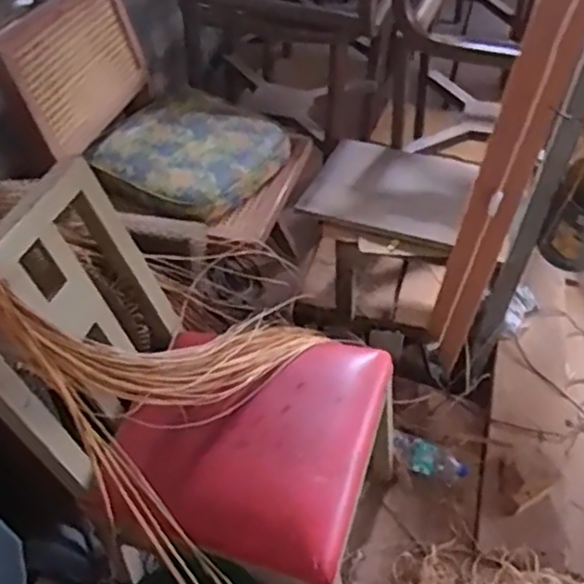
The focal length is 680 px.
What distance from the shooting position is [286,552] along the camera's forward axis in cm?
108.5

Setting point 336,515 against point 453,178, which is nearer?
point 336,515

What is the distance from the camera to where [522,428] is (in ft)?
5.544

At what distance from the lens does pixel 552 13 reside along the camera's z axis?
115.0 cm

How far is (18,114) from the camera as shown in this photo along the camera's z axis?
1.651 m

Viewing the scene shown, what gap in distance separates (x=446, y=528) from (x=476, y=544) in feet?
0.243

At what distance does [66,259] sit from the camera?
1166 millimetres

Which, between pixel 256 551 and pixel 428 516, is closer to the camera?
pixel 256 551

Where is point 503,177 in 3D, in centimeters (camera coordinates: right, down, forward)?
(43.6, -23.6, 136.3)

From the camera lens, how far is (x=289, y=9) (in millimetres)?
1768

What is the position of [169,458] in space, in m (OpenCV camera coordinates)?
(-0.207, 0.287, 1.183)

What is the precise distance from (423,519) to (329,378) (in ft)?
1.586

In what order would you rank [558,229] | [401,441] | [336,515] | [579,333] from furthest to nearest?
1. [579,333]
2. [401,441]
3. [558,229]
4. [336,515]

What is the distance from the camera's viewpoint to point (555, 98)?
4.185 feet

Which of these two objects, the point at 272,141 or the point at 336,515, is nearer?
the point at 336,515

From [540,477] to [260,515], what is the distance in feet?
2.514

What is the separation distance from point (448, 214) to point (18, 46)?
1.074 metres

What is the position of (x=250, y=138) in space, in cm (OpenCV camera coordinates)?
(-10.3, -39.7, 175.5)

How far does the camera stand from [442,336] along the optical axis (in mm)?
1720

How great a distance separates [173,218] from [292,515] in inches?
29.29

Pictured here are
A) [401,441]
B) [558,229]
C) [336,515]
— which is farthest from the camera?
[401,441]

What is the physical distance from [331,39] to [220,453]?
3.899 ft

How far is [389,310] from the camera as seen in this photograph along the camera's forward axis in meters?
2.014
